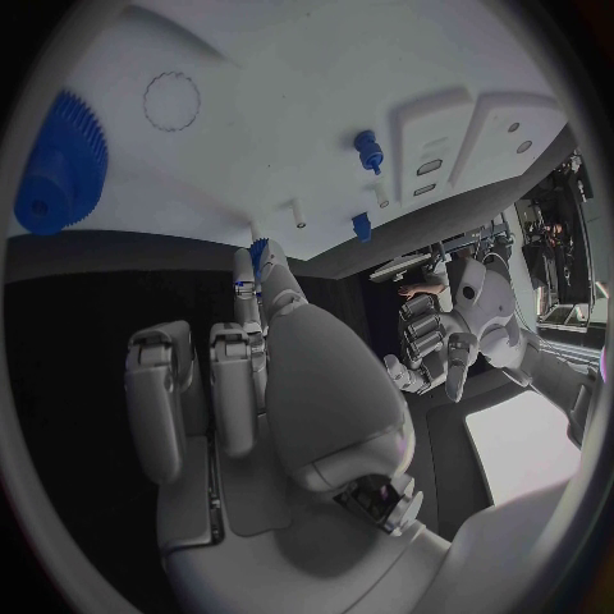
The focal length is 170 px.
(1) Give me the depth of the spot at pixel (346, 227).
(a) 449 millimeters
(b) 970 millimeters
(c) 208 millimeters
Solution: c
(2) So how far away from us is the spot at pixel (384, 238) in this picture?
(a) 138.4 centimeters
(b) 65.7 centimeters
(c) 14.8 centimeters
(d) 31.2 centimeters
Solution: d
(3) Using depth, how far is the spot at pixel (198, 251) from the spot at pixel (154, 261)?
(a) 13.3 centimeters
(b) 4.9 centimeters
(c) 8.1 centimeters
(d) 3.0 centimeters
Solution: b
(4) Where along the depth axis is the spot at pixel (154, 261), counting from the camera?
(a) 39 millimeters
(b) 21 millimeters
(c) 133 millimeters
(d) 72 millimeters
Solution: c
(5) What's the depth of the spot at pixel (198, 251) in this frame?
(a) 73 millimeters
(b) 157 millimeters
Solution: b
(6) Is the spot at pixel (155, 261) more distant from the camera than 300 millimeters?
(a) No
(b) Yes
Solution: a
